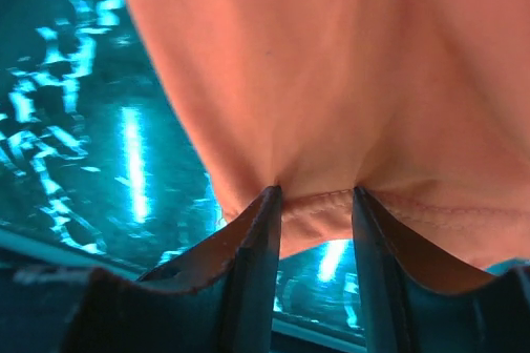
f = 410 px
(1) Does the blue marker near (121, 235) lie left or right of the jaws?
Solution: Blue marker not visible.
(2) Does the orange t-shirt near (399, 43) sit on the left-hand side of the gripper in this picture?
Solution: No.
